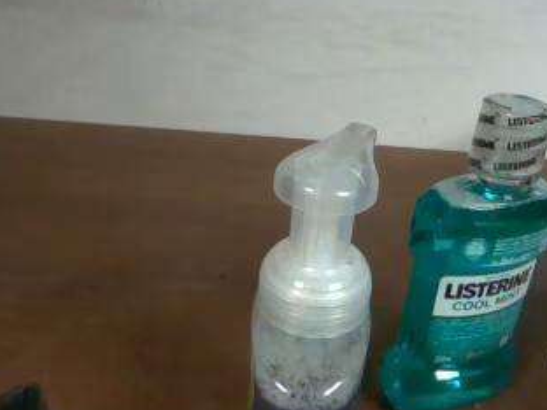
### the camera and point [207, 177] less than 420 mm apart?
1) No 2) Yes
1

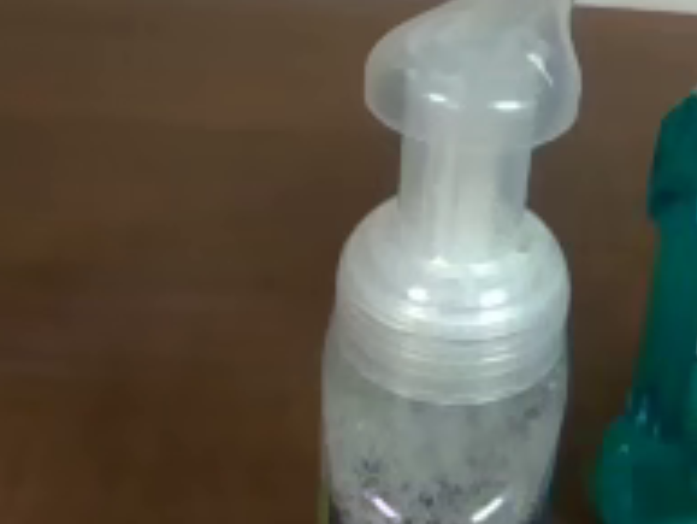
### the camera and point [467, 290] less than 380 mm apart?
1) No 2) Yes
2

